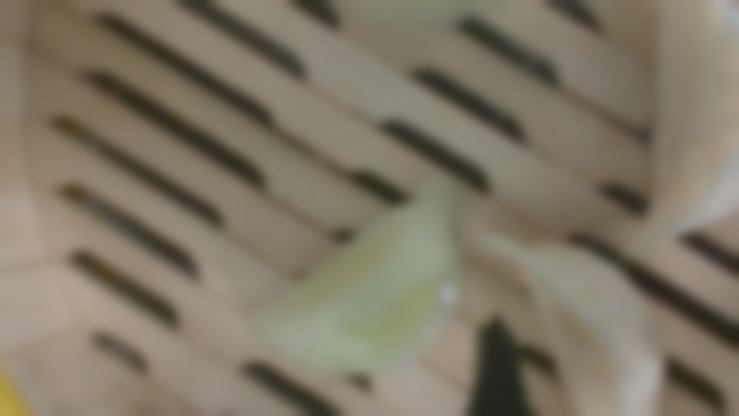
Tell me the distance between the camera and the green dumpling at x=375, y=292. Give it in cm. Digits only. 14.9
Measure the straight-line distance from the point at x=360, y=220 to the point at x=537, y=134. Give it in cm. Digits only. 4.6
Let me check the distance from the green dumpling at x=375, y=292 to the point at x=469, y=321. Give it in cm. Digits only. 2.6
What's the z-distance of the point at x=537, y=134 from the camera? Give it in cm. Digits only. 14.8
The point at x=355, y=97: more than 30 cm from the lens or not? no
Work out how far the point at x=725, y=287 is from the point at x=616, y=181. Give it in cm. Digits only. 3.4
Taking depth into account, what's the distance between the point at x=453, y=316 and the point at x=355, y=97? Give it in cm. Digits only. 5.7
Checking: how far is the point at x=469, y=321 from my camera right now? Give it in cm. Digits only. 15.9
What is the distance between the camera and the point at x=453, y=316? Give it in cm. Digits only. 15.9
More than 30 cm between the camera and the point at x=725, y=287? no
